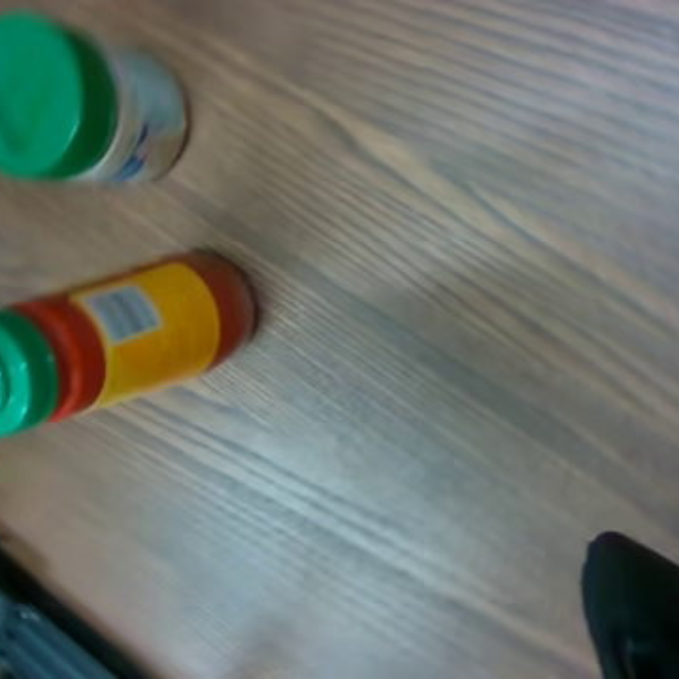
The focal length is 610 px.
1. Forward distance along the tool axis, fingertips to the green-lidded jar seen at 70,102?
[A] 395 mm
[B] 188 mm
[B] 188 mm
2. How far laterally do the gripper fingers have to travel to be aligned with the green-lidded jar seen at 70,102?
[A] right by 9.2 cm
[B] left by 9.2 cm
[B] left by 9.2 cm
